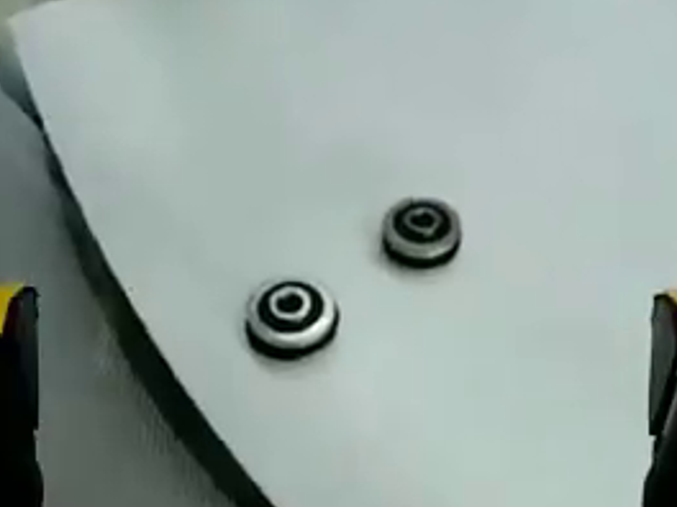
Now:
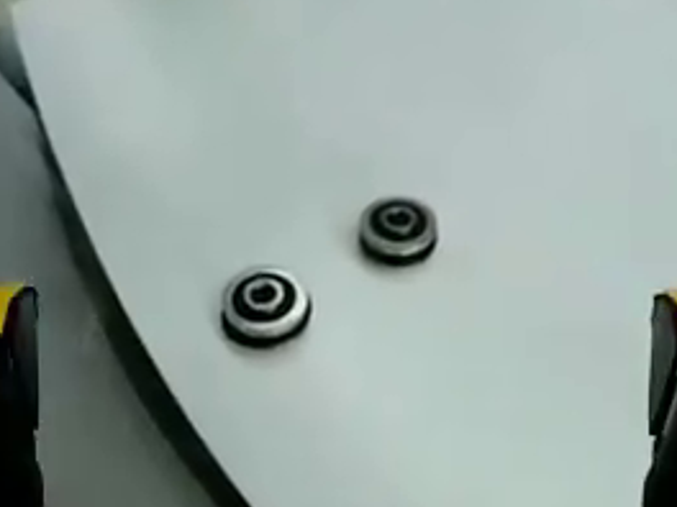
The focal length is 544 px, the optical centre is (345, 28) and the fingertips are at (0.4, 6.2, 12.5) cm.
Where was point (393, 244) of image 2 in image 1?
[417, 246]
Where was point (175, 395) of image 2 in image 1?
[201, 410]
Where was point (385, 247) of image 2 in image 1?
[409, 249]
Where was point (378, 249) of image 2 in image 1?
[402, 252]
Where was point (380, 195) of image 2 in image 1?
[403, 197]
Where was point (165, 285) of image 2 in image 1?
[184, 298]
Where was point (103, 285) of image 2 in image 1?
[119, 300]
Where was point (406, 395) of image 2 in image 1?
[438, 402]
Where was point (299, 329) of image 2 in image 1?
[327, 339]
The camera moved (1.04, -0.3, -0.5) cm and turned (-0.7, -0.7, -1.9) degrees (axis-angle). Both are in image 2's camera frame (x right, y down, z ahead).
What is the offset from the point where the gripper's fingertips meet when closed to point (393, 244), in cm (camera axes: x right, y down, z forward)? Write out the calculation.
Match in image 1: (417, 246)
Lens distortion: large, but it mostly cancels out here
Corrected for the turn = (417, 246) rotated by (0.7, 0.7, 1.9) degrees = (416, 241)
Disparity in x = 416 − 393 = 23 px
Pixels from centre = 416 − 345 = 71 px
Depth = (focal length × move right − pixels from centre × move ahead) ÷ disparity = (544 × 1.04 − 71 × (-0.5)) ÷ 23 = (565.76 − (-35.5)) ÷ 23 = 601.26 ÷ 23 = 26.1 cm
Right of the camera ≈ 2.5 cm
Down from the camera ≈ 11.1 cm
Offset = (right, down, depth) − fingertips = (2.5, 11.1, 26.1) − (0.4, 6.2, 12.5) = (2.1, 4.9, 13.6) cm
Between the fingers? no
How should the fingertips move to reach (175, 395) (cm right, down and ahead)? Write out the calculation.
Match in image 1: (201, 410)
Lens distortion: too large to triangulate
Depth by eye ≈ 19.6 cm
Right of the camera ≈ -7.7 cm
Down from the camera ≈ 16.6 cm
Offset = (right, down, depth) − fingertips = (-7.7, 16.6, 19.6) − (0.4, 6.2, 12.5) = (-8.1, 10.4, 7.1) cm
Between the fingers? no
